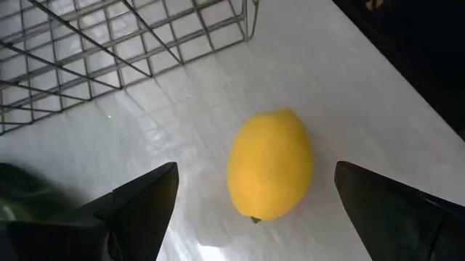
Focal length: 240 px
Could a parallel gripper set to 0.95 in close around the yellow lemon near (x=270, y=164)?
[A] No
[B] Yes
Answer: A
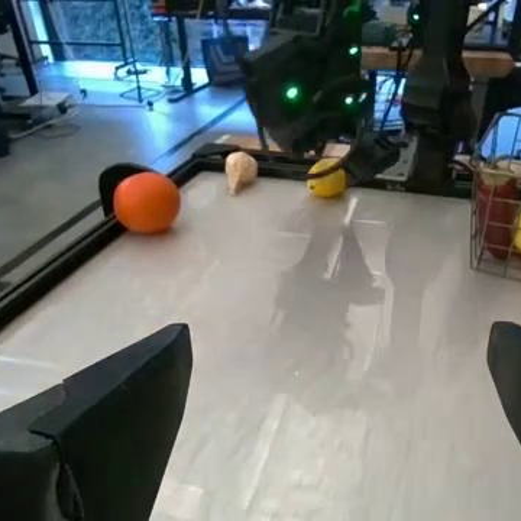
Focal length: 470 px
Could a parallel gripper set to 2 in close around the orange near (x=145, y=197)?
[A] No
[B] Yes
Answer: A
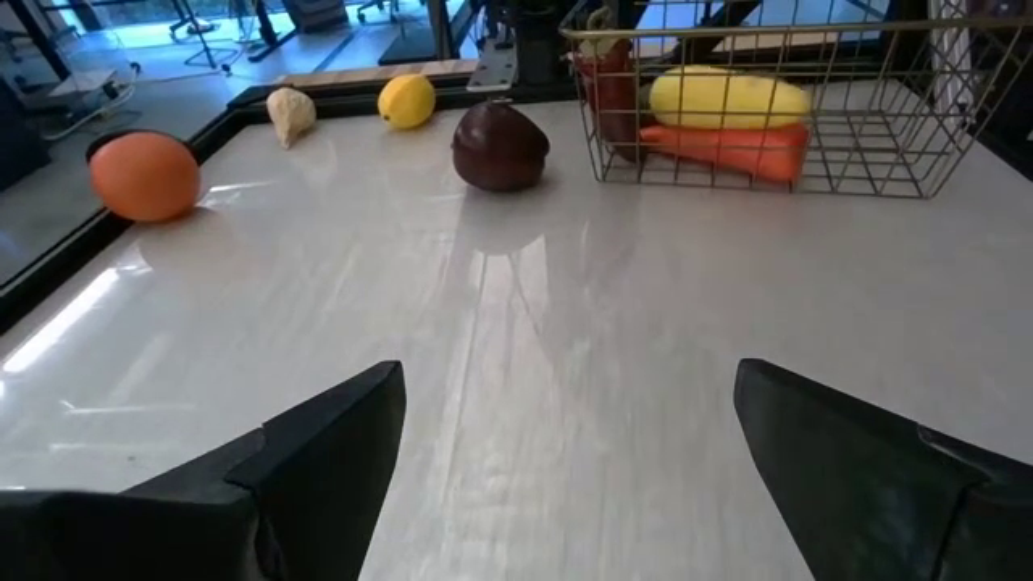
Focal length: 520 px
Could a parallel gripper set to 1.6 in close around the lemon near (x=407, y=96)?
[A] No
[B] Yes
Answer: A
